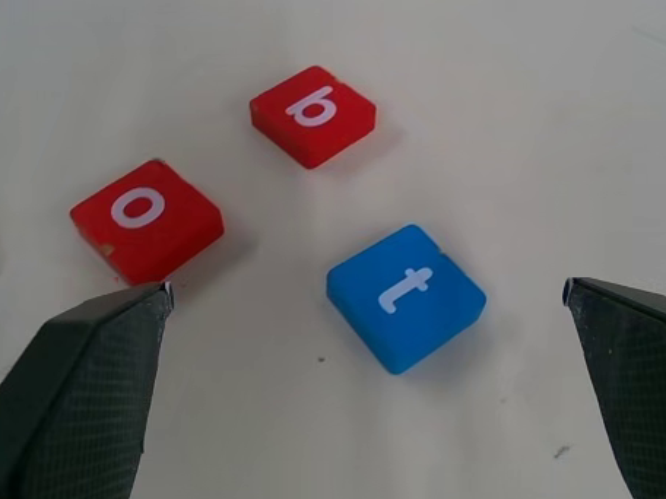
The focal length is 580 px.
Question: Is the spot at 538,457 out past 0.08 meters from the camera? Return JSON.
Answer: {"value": true}

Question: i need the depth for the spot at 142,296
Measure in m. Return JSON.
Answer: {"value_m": 0.093}

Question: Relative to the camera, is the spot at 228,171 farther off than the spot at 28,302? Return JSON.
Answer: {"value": true}

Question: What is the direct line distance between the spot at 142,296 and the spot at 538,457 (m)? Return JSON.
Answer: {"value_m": 0.094}

